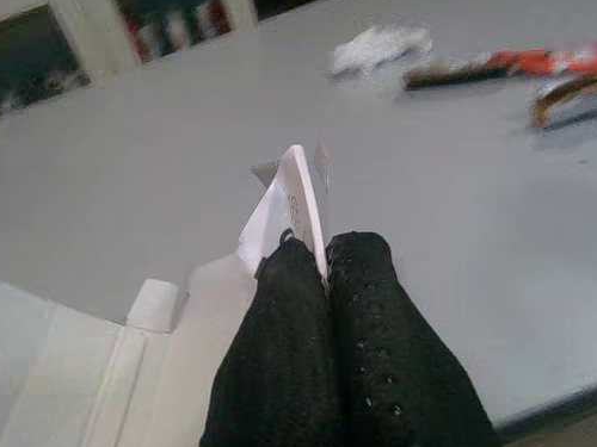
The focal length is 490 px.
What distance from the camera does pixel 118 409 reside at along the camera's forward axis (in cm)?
16.7

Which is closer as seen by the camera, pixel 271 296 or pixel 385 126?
pixel 271 296

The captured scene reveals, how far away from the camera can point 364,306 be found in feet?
0.23

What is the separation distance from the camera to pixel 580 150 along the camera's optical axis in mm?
303

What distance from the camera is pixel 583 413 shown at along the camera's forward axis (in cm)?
18.5

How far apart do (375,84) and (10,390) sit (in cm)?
40.8

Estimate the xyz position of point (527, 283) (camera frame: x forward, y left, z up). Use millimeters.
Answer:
(232, -108, -28)

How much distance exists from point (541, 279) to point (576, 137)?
0.435 feet

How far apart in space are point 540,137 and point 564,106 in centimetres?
2.4

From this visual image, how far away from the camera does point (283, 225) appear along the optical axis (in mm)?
124

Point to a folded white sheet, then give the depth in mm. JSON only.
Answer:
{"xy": [51, 395], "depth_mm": 153}

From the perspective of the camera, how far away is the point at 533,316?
0.22 metres

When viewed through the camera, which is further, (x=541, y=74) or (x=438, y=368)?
(x=541, y=74)

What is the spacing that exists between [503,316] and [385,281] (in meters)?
0.17

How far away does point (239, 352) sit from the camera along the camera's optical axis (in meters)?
0.07

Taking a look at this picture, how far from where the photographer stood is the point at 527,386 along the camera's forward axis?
0.628 ft

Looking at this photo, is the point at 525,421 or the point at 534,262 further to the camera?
the point at 534,262

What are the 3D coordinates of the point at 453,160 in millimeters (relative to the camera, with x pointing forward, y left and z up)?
(331, -104, 42)
